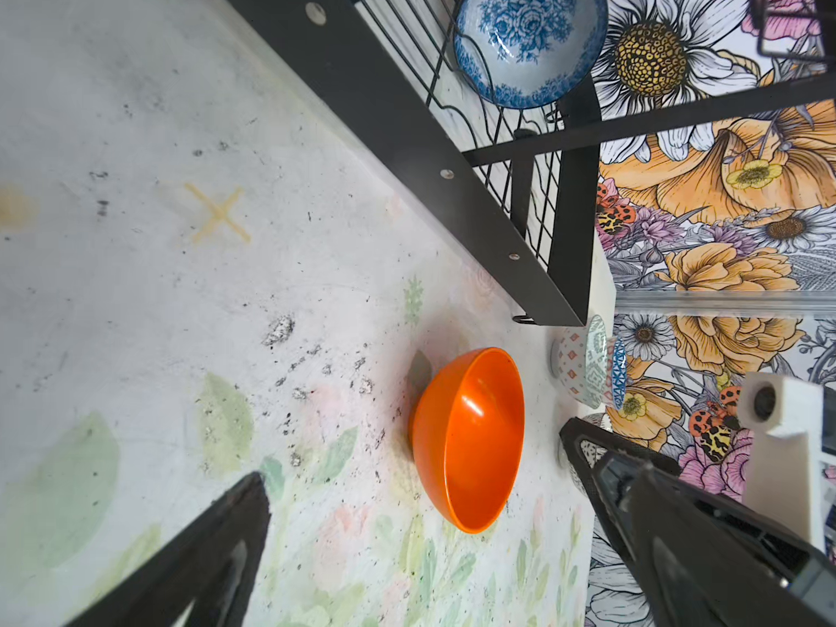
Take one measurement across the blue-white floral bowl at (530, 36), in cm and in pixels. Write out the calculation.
Real span ≈ 12.0 cm
Edges: (454, 38), (604, 38)
Span in pixels = 604 - 454 = 150 px
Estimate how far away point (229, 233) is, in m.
0.170
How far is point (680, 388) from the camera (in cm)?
81.1
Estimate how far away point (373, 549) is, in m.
0.239
